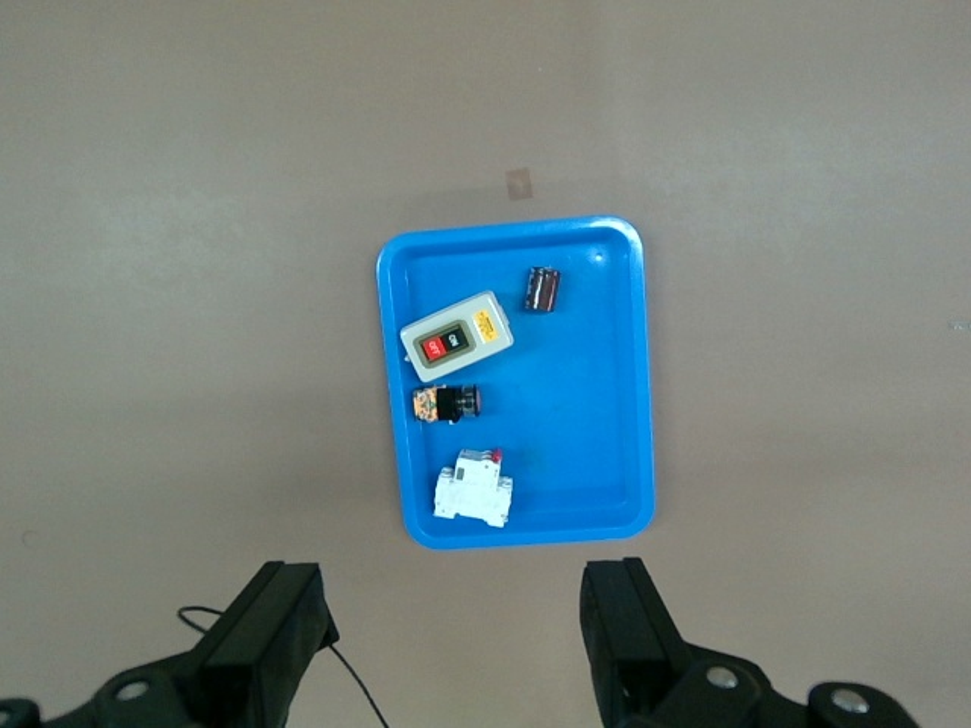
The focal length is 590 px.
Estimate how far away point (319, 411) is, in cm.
63.9
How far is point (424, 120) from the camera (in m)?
0.588
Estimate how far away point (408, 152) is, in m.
0.593
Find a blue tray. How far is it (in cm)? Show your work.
Position in the image: (568, 393)
Edges: (506, 225), (533, 543)
Size in the image = sqrt((533 - 506)^2 + (543 - 225)^2) = 319 px
True size: about 32.7 cm
Depth = focal length * true size / size in the image = 590 * 32.7 / 319 = 60.5 cm
